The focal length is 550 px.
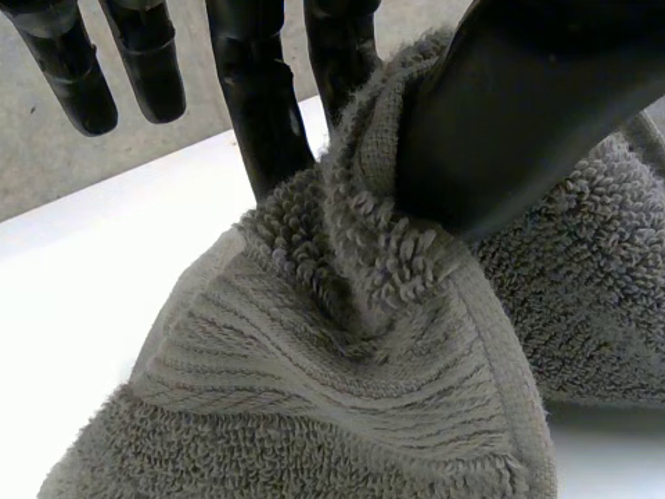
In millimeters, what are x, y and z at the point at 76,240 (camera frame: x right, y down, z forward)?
(-246, -9, 520)

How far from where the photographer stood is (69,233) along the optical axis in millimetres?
540

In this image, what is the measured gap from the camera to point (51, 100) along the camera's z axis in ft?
1.981

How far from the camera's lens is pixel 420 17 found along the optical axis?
796 mm

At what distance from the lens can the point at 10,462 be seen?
288 mm

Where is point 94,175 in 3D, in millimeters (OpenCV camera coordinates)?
(-284, -88, 647)

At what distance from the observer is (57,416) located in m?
0.317

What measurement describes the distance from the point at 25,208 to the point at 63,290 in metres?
0.236

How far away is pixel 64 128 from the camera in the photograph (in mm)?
618

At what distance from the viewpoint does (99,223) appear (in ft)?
1.791

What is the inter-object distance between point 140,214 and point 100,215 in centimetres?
5.2

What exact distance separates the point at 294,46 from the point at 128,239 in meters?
0.364

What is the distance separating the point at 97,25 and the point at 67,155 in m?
0.149

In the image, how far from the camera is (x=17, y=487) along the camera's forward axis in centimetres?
27.4

